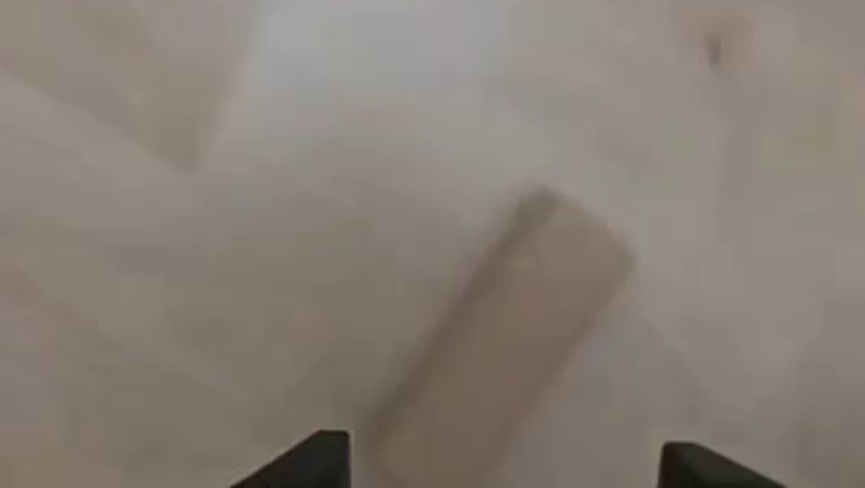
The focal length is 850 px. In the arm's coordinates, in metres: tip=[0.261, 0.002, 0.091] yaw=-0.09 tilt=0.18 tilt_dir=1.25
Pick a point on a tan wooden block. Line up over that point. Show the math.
Tan wooden block: at (549, 282)
Going straight down, the gripper lands at: (446, 313)
Gap right in the image ≈ 0.024 m
Gap up in the image ≈ 0.007 m
Image right, in the arm's axes = (cos(yaw), sin(yaw)) = (cos(-0.09), sin(-0.09)) = (0.996, -0.090)
Image up, in the arm's axes = (-sin(yaw), cos(yaw)) = (0.090, 0.996)
Move = gap right × image right + gap up × image up = 0.024 × (0.996, -0.090) + 0.007 × (0.090, 0.996) = (0.025, 0.005) m
Target = tip + move = (0.261, 0.002) + (0.025, 0.005) = (0.286, 0.007) m
Length of the move = √(0.025² + 0.005²) = 0.025 m
Lined up already (within 0.02 m)? 0.025 ≥ 0.02, so no
